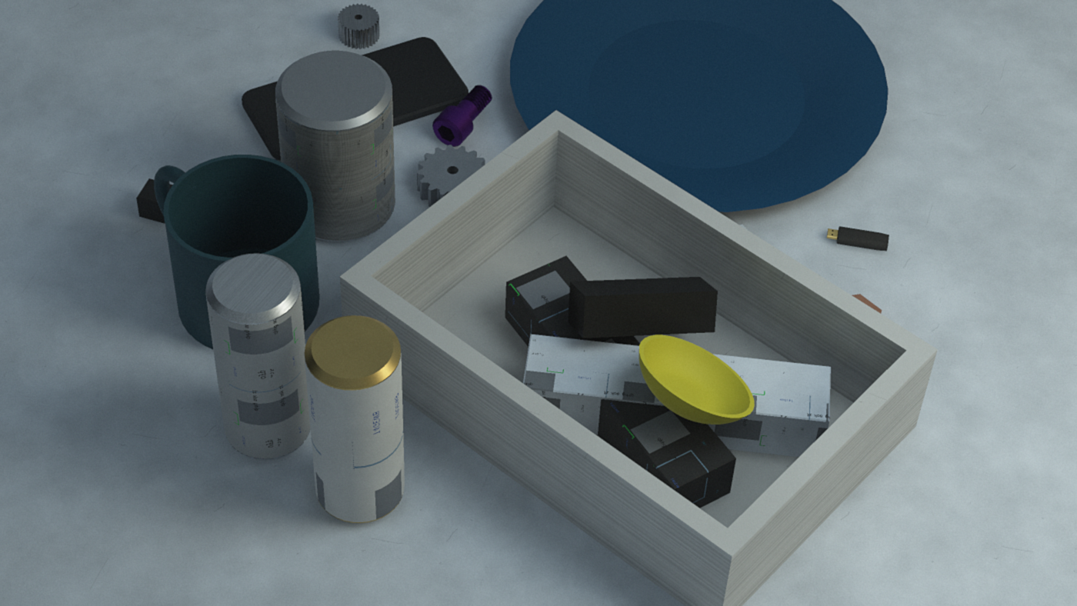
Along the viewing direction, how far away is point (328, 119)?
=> 4.2 feet
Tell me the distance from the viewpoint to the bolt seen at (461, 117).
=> 4.6 feet
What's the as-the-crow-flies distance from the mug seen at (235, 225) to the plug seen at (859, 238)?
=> 1.4 feet
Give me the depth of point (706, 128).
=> 4.7 feet
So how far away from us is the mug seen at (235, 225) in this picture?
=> 4.3 feet
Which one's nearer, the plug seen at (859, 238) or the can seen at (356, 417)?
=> the can
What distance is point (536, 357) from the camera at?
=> 4.1 feet
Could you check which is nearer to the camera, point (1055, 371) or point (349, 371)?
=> point (349, 371)
